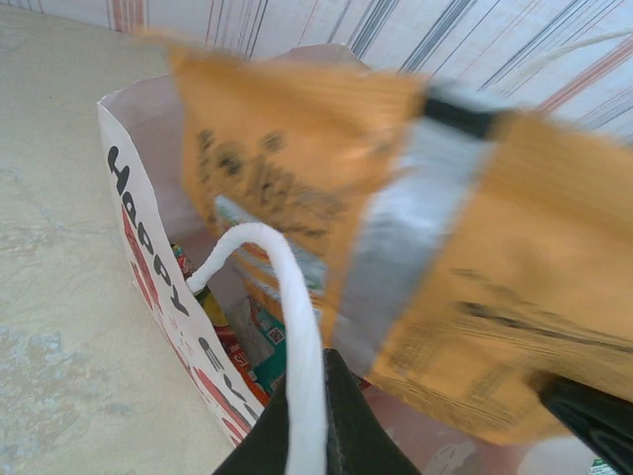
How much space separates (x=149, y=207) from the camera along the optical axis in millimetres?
136

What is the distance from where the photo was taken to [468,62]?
521 millimetres

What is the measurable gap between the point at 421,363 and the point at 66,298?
326mm

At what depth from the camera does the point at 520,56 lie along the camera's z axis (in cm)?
51.8

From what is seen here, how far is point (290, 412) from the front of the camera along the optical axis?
0.221ft

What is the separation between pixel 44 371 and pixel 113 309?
0.07 meters

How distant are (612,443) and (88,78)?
0.50 metres

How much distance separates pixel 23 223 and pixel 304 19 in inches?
14.22

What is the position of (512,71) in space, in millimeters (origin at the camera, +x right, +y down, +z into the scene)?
(285, -232, 543)

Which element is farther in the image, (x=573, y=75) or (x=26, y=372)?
(x=573, y=75)

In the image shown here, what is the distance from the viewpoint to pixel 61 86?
0.40 meters

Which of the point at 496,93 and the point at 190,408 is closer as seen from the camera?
the point at 190,408

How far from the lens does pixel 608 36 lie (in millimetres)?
493

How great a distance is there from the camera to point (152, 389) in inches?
13.13

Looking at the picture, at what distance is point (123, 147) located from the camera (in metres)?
0.13

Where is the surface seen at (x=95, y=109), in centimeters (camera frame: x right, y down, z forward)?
(-22.8, -13.2, 40.1)

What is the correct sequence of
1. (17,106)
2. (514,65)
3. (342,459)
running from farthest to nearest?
(514,65) → (17,106) → (342,459)
